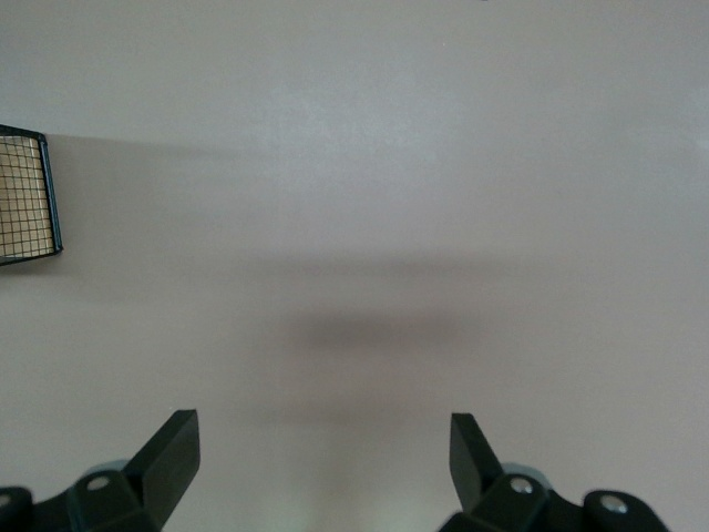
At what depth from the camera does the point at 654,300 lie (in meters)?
0.60

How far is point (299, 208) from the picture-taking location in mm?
576

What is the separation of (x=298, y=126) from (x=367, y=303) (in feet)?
0.83

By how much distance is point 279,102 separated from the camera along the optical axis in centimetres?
55.3

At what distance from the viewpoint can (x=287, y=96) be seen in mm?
552

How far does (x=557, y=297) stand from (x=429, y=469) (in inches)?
12.38

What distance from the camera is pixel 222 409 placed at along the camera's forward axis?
0.62 meters

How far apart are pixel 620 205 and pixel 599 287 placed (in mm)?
115

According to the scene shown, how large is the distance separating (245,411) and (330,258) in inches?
10.14

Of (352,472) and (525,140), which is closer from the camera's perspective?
(525,140)

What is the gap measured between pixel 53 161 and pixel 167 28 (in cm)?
23.1

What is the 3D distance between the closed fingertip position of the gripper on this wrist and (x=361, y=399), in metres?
0.47

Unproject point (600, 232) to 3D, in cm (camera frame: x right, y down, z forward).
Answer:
(33.2, -4.8, 58.1)

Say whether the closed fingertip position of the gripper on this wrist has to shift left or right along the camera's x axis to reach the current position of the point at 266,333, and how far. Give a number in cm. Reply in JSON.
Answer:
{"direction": "left", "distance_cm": 11.7}

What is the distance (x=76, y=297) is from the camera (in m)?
0.59

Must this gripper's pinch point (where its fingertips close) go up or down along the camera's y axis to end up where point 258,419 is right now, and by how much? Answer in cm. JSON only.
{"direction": "down", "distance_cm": 16.2}

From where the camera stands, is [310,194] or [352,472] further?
[352,472]

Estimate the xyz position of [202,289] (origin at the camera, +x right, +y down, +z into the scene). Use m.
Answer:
(-0.215, 0.031, 0.594)

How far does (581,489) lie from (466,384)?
24.9cm

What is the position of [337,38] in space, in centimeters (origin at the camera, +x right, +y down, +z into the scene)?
(-2.5, -29.1, 54.0)

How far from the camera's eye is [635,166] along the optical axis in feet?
1.86

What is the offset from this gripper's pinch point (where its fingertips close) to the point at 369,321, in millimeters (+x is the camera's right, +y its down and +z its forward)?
(28, 16, 437)

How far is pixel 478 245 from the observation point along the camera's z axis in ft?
1.92

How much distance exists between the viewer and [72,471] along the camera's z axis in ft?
2.09

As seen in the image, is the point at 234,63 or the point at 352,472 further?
the point at 352,472
